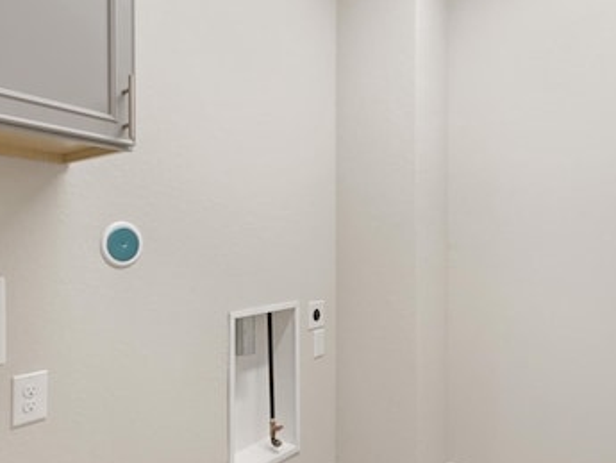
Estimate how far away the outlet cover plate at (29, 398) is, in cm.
123.4
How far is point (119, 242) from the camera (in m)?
1.432
